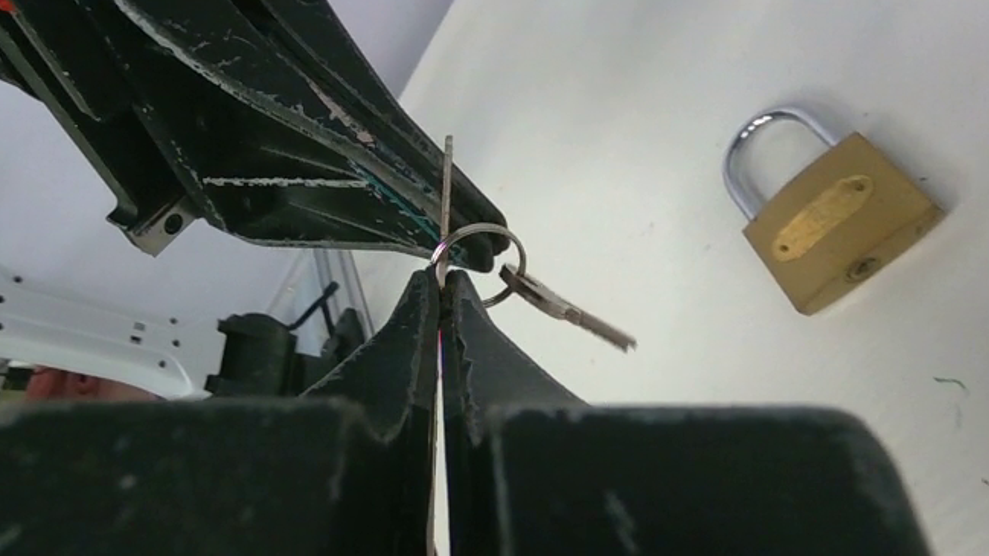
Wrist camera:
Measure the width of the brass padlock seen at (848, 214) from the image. In reality, the brass padlock seen at (848, 214) is 64mm wide.
